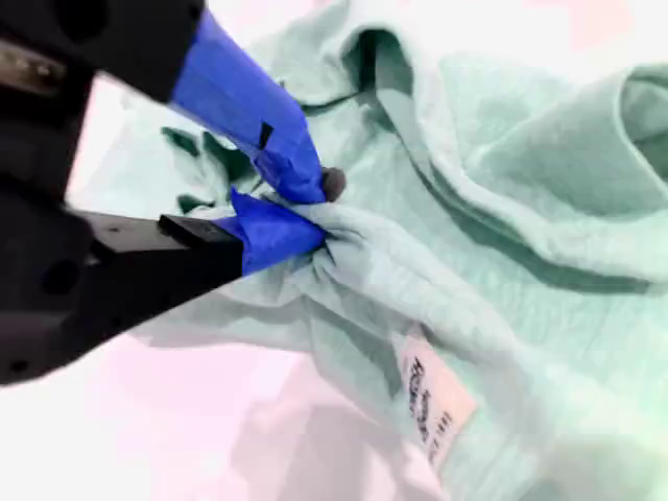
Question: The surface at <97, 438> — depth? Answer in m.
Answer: 0.181 metres.

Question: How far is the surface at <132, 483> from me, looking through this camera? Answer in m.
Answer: 0.165 metres.

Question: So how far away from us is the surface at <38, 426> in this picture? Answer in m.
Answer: 0.195 metres.

